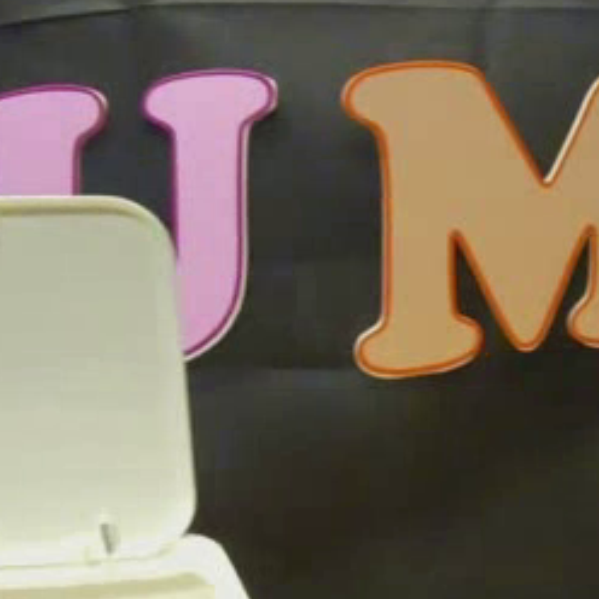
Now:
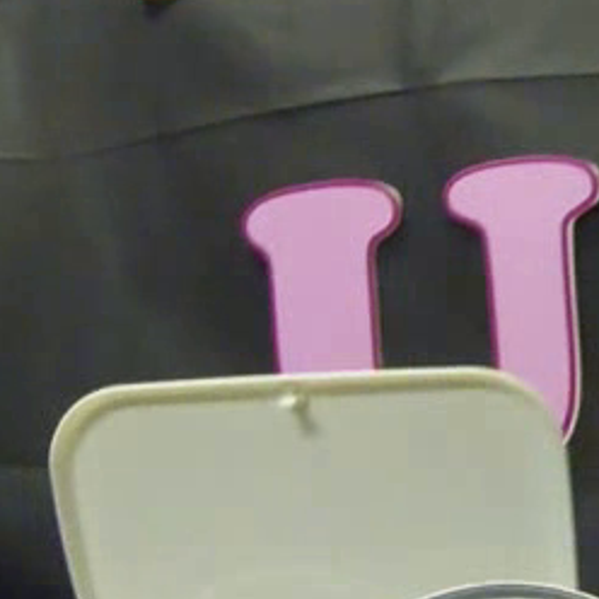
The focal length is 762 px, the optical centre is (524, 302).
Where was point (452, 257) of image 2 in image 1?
[145, 154]
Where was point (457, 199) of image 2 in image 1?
[154, 104]
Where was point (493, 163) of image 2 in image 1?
[188, 74]
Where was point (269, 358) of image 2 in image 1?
out of view
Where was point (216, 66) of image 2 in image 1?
out of view
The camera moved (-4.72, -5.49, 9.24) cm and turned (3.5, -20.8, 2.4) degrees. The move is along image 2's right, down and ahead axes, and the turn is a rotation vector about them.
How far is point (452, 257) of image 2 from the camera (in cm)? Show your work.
Match in image 1: (145, 154)
Lens distortion: too large to triangulate
Depth ≈ 59.8 cm
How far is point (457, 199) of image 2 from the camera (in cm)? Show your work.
Match in image 1: (154, 104)
Lens distortion: too large to triangulate
Depth ≈ 59.4 cm
